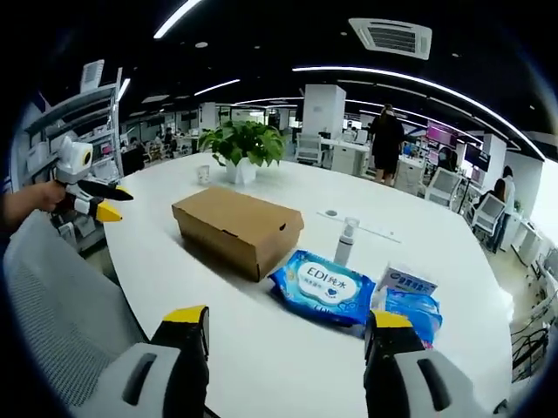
Length of the straight line joining the blue wipes packet at [323, 287] and the point at [157, 106]?
283.1 inches
How much distance lies between the small carton at [404, 280] and the spray bottle at [346, 242], point to point?
5.6 inches
Which of these two is further from the camera: the point at [231, 376], the point at [132, 269]?
the point at [132, 269]
For this image, is the small carton at [404, 280] less than 6.6 inches away from the camera?
nope
What's the camera depth reading for the blue wipes packet at [323, 287]?
11.6 inches
